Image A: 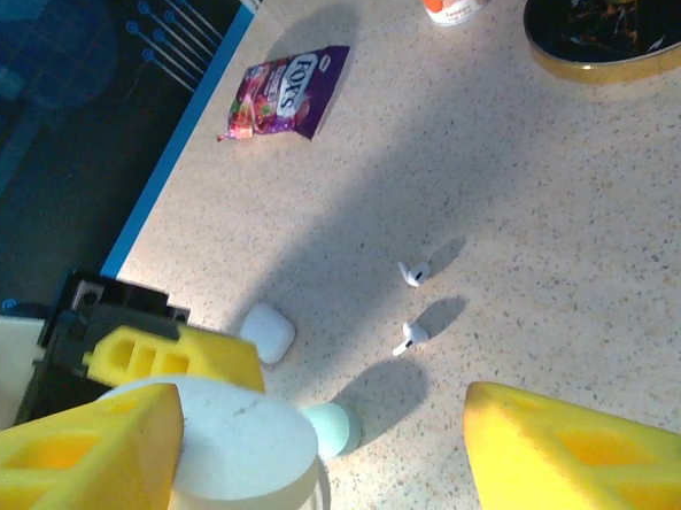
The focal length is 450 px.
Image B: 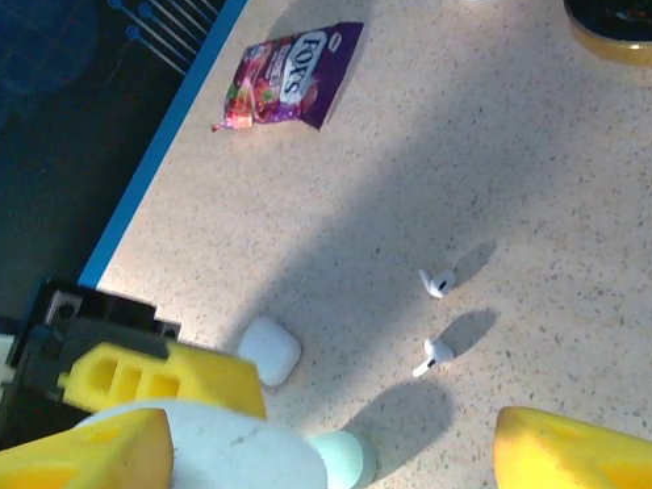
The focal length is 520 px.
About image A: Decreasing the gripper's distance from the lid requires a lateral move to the left.
